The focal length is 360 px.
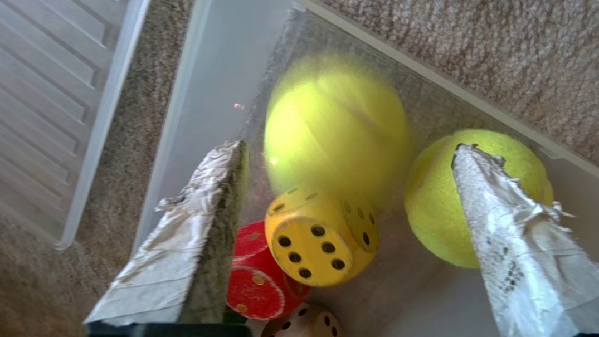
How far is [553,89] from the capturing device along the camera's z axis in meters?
0.17

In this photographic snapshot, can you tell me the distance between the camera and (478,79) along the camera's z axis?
0.18 metres

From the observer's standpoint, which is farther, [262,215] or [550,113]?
[262,215]

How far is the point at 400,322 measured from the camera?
0.25m

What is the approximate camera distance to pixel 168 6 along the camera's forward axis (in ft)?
0.72

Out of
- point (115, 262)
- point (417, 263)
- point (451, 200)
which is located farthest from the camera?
point (115, 262)

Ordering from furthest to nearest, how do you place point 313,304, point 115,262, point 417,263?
point 115,262, point 313,304, point 417,263

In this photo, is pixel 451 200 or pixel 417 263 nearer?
pixel 451 200

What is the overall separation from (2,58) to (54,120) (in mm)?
56

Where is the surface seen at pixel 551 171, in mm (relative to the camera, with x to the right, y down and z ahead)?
(137, 2, 186)

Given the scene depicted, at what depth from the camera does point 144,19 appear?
0.751ft

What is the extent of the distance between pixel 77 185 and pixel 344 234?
0.807ft

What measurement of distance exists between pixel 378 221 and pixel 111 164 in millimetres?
211

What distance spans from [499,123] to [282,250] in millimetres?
136

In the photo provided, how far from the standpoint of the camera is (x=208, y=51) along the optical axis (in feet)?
0.74

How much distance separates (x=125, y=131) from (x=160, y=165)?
35 mm

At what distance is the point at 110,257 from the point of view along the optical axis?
340 mm

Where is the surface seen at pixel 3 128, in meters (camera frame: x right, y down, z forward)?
(-0.247, -0.033, 0.312)

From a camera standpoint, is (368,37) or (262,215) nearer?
(368,37)

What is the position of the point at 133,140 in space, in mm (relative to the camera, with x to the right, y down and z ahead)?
(-123, -21, 272)

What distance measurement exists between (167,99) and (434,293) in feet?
0.73

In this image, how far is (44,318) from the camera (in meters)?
0.42

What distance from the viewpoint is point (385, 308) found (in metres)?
0.25
